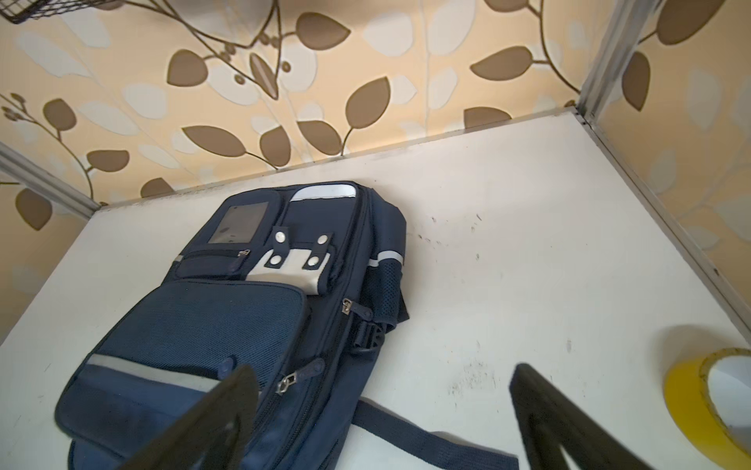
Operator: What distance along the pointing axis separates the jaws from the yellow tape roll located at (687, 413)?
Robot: 8.8 cm.
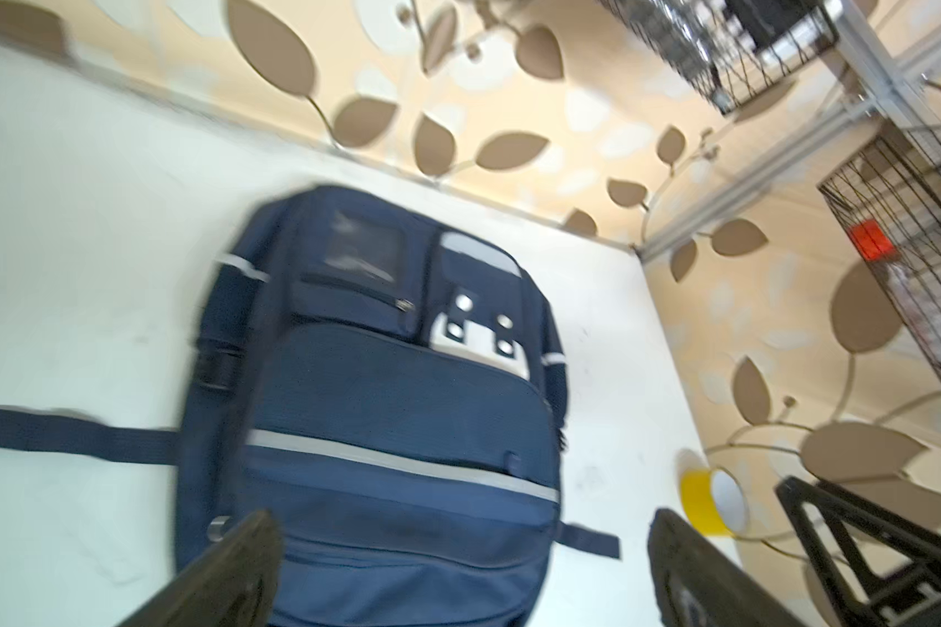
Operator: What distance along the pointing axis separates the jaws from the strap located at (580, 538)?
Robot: 22.7 cm.
